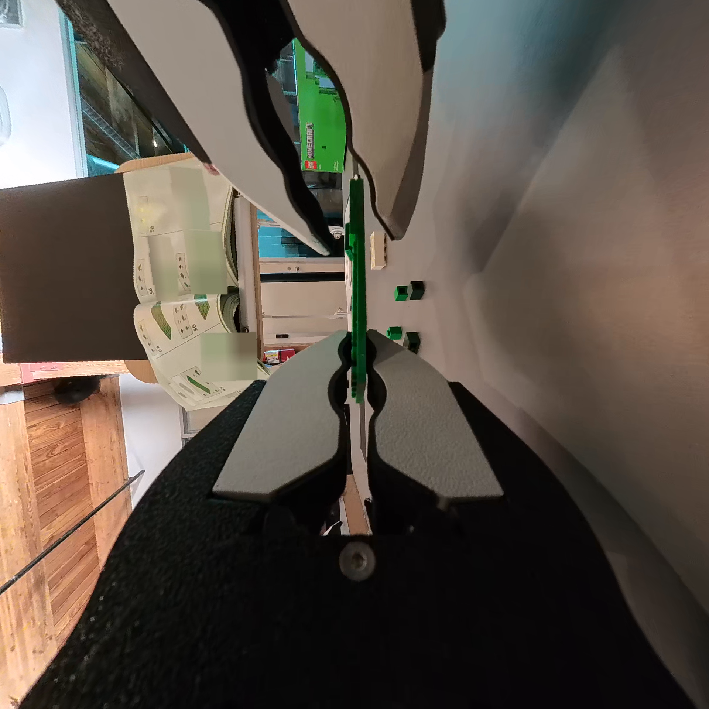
The estimated depth of point (650, 67) from the camera is 6.3 cm.
Point (620, 390) sits 7.2 cm from the camera.
The estimated depth of point (191, 500) from the camera is 6.2 cm.
By my estimate, point (3, 657) is 240.9 cm from the camera.
The z-distance from the camera to point (243, 74) is 8.3 cm.
In this image, the depth of point (19, 595) is roughly 239.2 cm.
